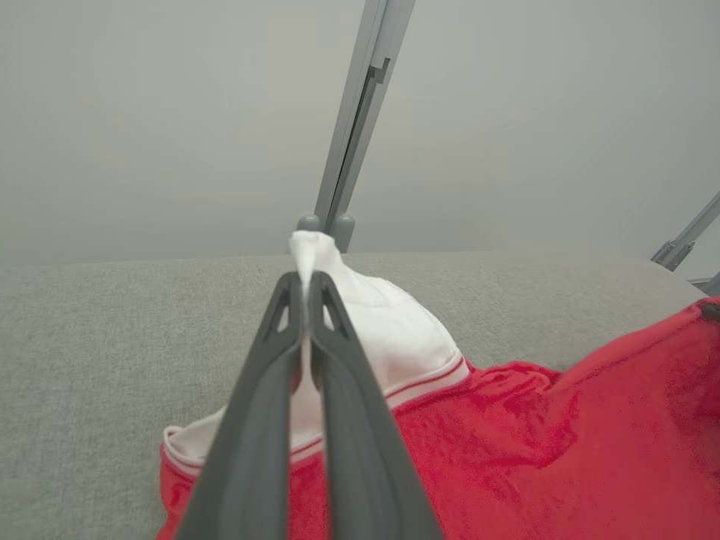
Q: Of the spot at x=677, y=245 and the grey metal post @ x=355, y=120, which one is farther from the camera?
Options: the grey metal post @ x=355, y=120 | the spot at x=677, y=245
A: the spot at x=677, y=245
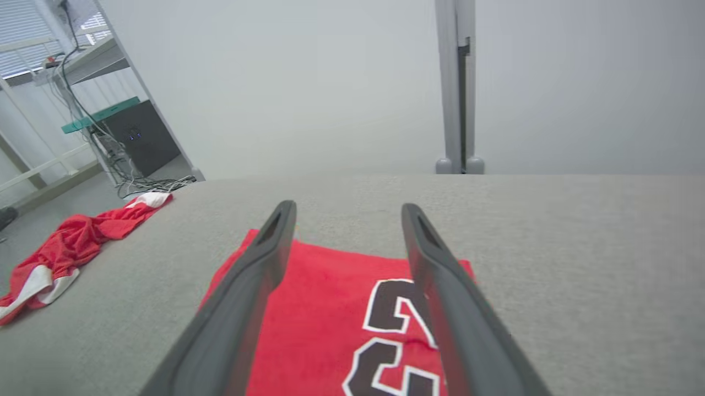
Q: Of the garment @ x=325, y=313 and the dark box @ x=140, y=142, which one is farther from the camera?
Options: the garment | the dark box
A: the dark box
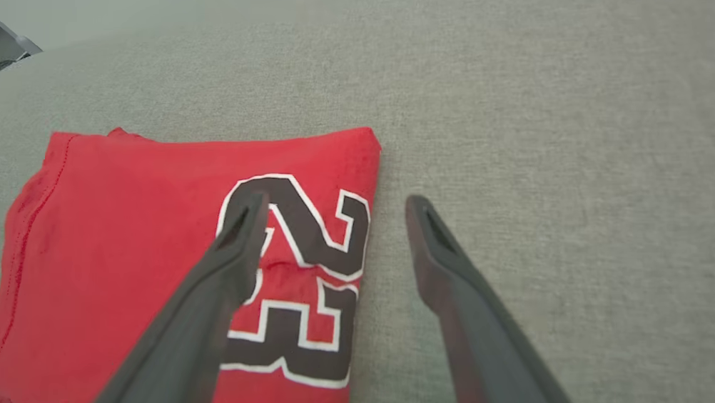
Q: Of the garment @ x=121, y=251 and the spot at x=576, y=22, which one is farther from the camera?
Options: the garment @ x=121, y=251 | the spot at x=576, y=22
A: the spot at x=576, y=22
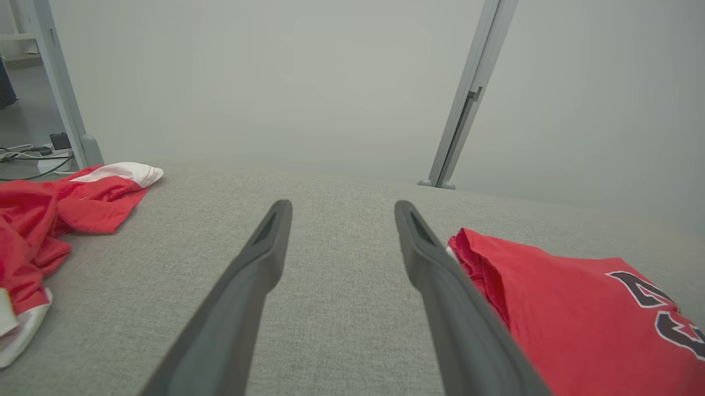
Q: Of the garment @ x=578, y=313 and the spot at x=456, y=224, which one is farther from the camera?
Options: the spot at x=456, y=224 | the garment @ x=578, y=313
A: the spot at x=456, y=224
